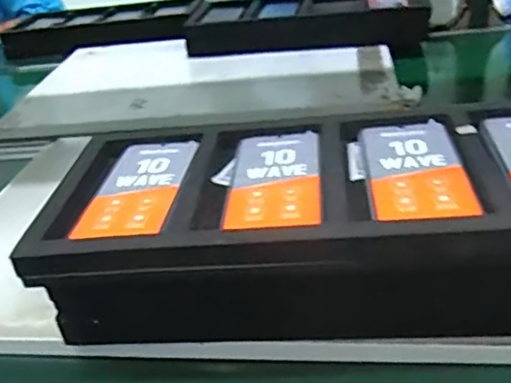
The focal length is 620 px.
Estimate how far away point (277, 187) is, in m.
0.527
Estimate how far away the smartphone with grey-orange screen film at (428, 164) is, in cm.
51.3
